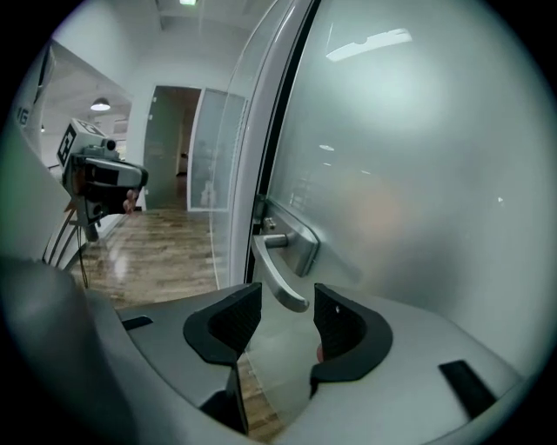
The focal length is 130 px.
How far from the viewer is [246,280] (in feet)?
1.158

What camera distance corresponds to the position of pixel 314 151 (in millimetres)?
163

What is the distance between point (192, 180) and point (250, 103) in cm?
238.3

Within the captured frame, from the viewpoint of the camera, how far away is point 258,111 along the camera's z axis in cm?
20.1

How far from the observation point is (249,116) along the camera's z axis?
21.3 centimetres

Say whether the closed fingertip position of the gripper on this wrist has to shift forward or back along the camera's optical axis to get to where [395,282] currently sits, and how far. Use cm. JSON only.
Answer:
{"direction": "back", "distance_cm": 2.5}

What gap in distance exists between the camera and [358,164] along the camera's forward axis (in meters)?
0.112

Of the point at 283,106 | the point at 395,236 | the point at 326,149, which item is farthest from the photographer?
the point at 283,106

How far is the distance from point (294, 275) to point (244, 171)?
0.214m

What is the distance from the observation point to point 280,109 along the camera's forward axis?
0.683 feet

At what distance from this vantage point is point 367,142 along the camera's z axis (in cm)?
10.1

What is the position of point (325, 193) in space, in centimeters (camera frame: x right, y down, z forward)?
(5.3, -3.2, 15.0)

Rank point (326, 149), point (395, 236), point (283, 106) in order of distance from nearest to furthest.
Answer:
1. point (395, 236)
2. point (326, 149)
3. point (283, 106)

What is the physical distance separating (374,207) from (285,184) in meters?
0.152

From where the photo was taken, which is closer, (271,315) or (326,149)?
(326,149)

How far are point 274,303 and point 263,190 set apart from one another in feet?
0.794

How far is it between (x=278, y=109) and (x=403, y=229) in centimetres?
27.3

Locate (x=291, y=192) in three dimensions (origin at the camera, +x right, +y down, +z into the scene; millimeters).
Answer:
(17, -45, 209)

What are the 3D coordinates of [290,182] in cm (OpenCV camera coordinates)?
(1.5, -6.4, 21.3)

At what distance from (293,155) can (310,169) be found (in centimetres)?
5.3

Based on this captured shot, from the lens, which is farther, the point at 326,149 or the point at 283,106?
the point at 283,106

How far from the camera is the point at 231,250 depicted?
1.036ft

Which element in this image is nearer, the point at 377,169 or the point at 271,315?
the point at 377,169

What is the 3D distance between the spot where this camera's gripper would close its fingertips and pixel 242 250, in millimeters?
228

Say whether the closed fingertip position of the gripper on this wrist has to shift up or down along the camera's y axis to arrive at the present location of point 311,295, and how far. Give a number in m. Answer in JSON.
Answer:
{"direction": "down", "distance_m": 0.055}

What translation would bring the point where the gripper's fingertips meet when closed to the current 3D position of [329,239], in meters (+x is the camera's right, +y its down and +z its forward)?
(0.063, -0.031, 0.039)

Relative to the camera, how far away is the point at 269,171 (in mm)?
260
